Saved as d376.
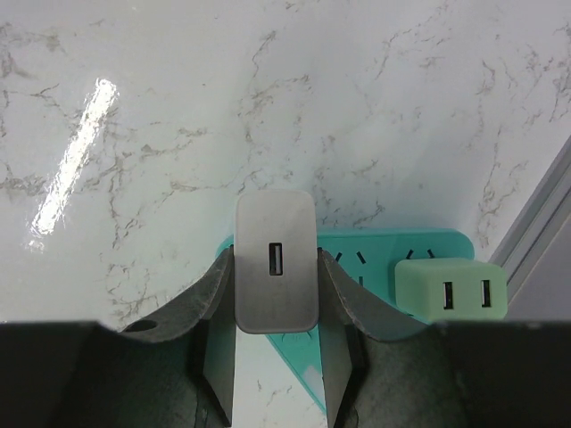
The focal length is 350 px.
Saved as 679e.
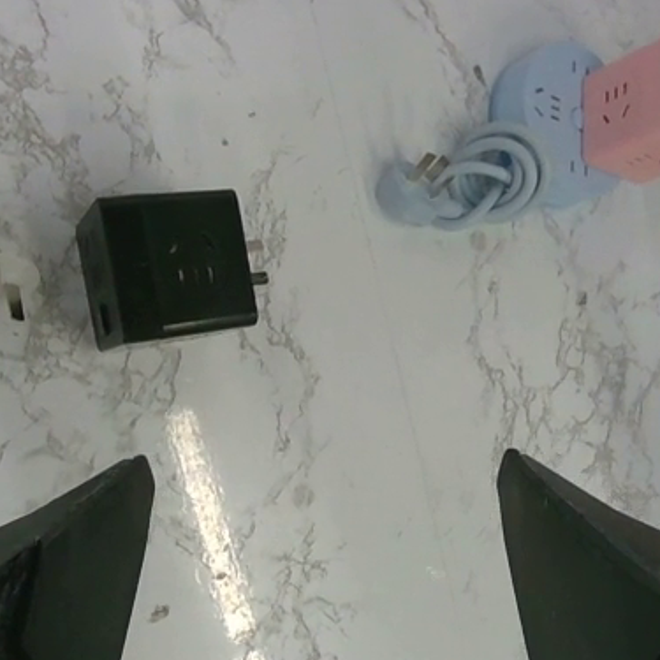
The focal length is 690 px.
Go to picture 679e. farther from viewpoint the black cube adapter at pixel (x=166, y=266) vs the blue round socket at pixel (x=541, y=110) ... the blue round socket
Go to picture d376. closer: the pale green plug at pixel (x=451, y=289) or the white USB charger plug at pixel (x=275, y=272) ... the white USB charger plug
